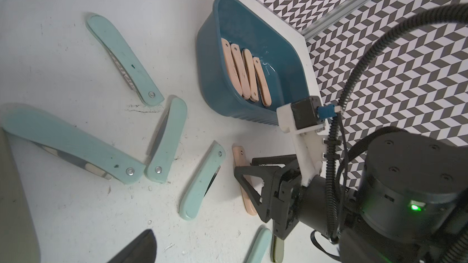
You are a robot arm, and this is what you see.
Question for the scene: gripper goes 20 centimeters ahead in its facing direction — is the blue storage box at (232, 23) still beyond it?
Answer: Yes
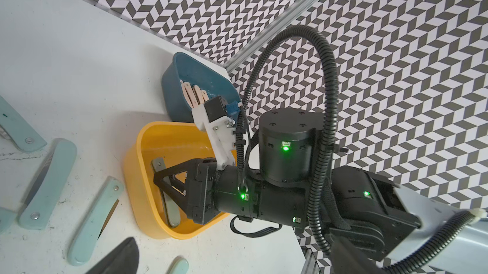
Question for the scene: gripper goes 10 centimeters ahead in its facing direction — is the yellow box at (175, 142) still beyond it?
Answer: Yes
